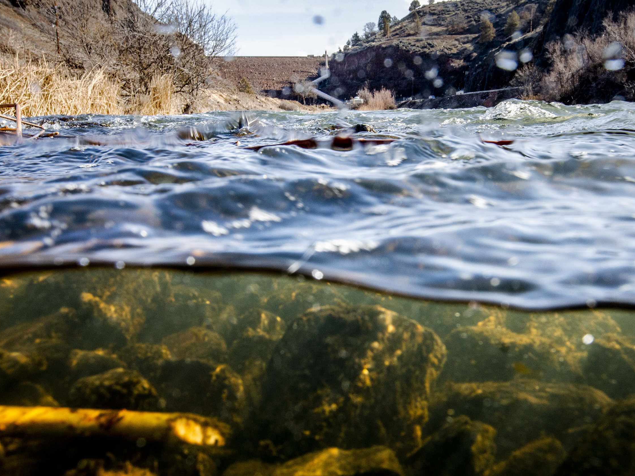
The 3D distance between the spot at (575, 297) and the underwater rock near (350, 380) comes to 33 cm.
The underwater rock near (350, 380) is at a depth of 72 cm.
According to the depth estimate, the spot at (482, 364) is 80 cm from the camera.
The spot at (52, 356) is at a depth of 72 cm.
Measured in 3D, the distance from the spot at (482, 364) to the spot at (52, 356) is 64 cm.
